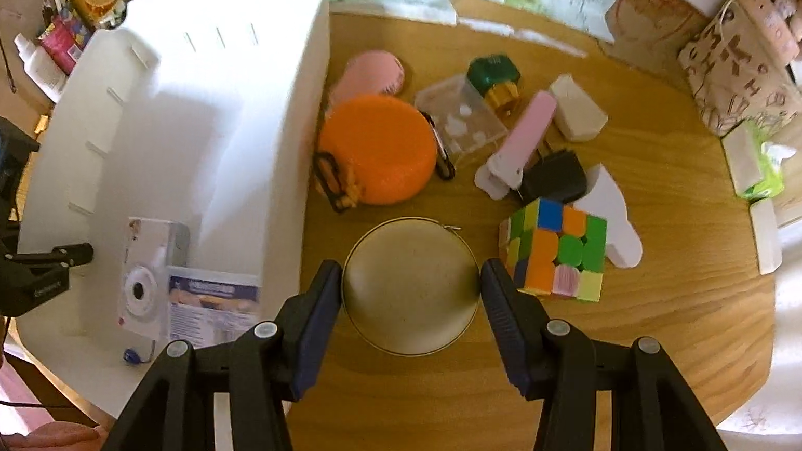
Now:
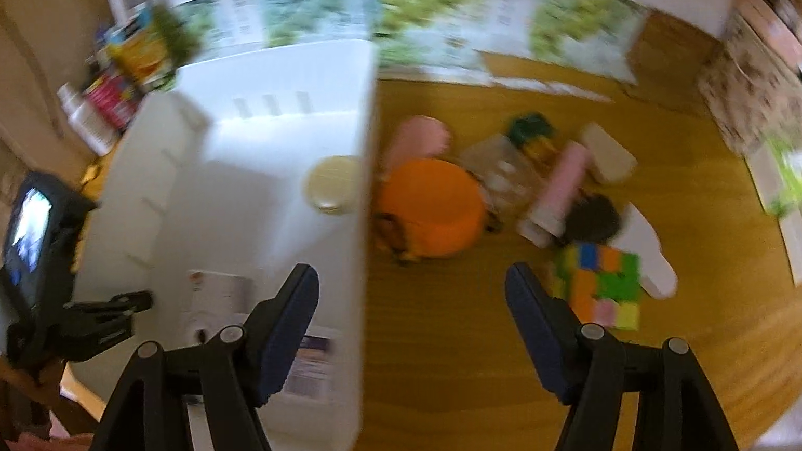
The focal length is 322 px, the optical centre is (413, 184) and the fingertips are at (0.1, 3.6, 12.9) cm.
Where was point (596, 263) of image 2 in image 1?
[558, 224]
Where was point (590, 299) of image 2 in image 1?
[550, 264]
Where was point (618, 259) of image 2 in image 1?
[582, 222]
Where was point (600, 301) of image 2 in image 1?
[560, 266]
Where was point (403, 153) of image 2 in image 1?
[353, 89]
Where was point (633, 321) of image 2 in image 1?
[594, 293]
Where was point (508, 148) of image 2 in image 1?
[470, 92]
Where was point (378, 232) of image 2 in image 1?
[318, 173]
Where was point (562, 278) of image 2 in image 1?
[519, 237]
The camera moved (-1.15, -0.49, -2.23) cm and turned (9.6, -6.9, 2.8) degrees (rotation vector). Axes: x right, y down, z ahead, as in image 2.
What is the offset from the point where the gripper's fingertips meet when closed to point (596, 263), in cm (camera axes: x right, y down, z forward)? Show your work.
In image 1: (558, 224)
Lens distortion: too large to triangulate
Depth by eye ≈ 18.4 cm
Right of the camera ≈ 12.2 cm
Down from the camera ≈ 5.2 cm
Offset = (right, down, depth) - fingertips = (12.2, 5.2, 18.4) - (0.1, 3.6, 12.9) = (12.1, 1.6, 5.5) cm
Is that point where the fingertips would close? no
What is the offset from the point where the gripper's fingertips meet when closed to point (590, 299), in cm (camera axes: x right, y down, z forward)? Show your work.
In image 1: (550, 264)
Lens distortion: too large to triangulate
Depth by eye ≈ 17.2 cm
Right of the camera ≈ 11.2 cm
Down from the camera ≈ 7.3 cm
Offset = (right, down, depth) - fingertips = (11.2, 7.3, 17.2) - (0.1, 3.6, 12.9) = (11.1, 3.7, 4.3) cm
Is that point where the fingertips would close? no
